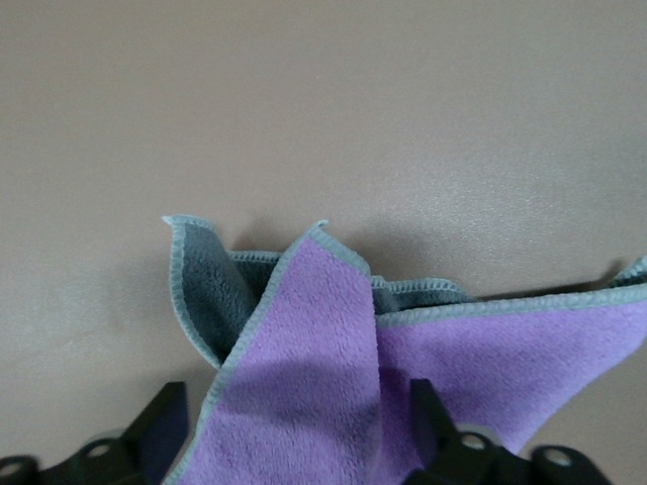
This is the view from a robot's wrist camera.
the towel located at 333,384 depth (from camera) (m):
0.15
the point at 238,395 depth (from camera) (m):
0.16
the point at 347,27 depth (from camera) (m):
0.19
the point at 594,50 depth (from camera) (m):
0.17
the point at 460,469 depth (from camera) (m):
0.09
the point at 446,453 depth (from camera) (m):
0.10
